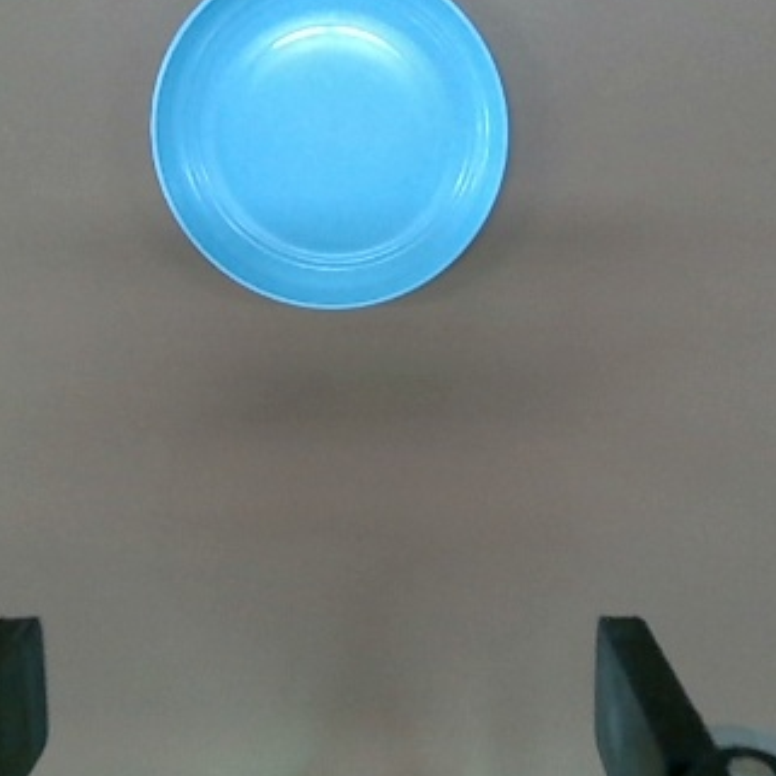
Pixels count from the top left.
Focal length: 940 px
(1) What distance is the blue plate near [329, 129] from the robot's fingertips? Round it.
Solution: Around 40cm to the blue plate near [329, 129].
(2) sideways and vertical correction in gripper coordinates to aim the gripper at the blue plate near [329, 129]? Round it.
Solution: You'd move 2cm to the left and 12cm up.
